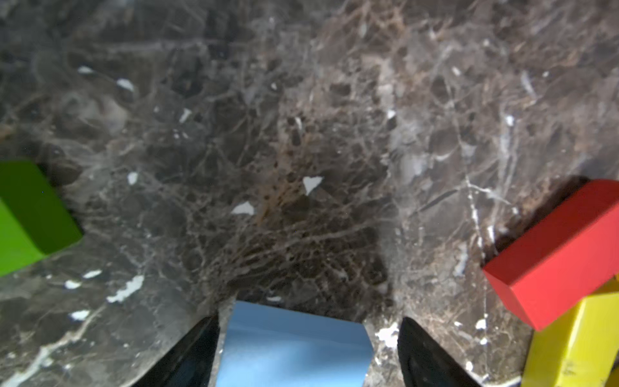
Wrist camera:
Q: The light blue block near <294, 345> is how far from the camera? (Unit: mm) Return JSON.
A: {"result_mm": 80}
Q: I'm trying to tell which is farther from the camera, the surface at <443, 368> or the surface at <198, 225>. Return JSON.
A: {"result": "surface at <198, 225>"}
Q: In this picture, how far from the camera is the surface at <201, 147>? (Unit: mm) Return JSON.
A: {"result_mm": 78}
Q: Any idea how far the light blue block near <294, 345> is from the surface at <374, 15>? (Unit: mm) Return JSON.
A: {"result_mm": 111}
Q: Which is nearer to the camera, would you say: the surface at <374, 15> or the surface at <296, 278>? Return JSON.
A: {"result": "surface at <374, 15>"}
Q: What depth does the camera see the surface at <99, 259> at? (Unit: mm) Return JSON.
A: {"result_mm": 85}
Q: Estimate how far from the lens the surface at <299, 206> is. (Unit: mm) Return JSON.
A: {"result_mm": 87}
